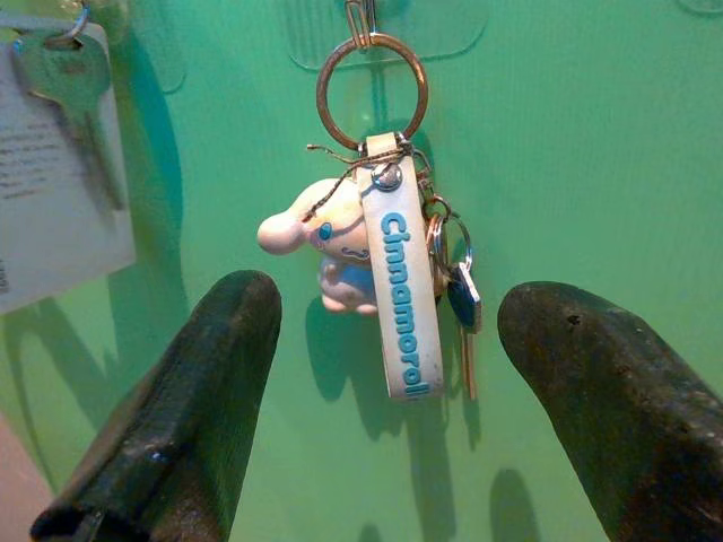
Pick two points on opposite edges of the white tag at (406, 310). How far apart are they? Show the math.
Physical size ≈ 4.9 cm
Endpoints: (387, 186), (419, 395)
Apparent size = sqrt((419 - 387)^2 + (395 - 186)^2) = 211 px
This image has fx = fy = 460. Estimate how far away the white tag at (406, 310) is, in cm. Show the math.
Distance = focal length * physical size / apparent size = 460 * 4.9 / 211 = 10.7 cm
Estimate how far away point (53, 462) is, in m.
0.273
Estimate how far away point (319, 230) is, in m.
0.109
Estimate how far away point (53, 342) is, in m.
0.215
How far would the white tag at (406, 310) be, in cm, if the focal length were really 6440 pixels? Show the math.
Distance = focal length * physical size / apparent size = 6440 * 4.9 / 211 = 149.6 cm
